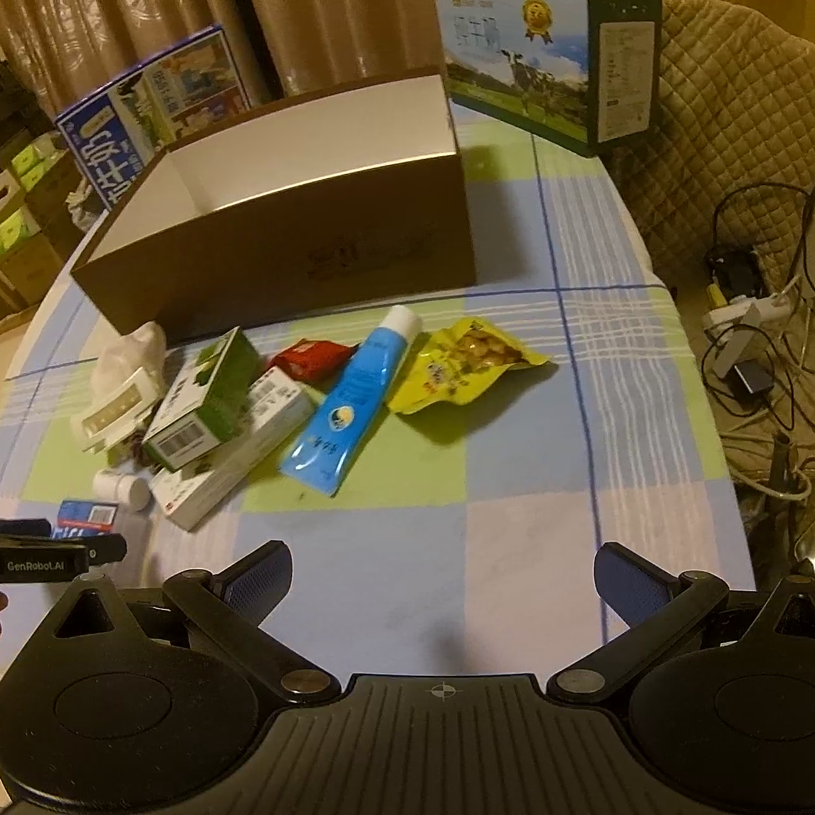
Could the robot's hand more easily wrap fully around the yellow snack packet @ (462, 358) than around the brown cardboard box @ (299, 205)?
Yes
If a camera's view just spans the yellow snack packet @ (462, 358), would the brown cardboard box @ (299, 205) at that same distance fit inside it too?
No
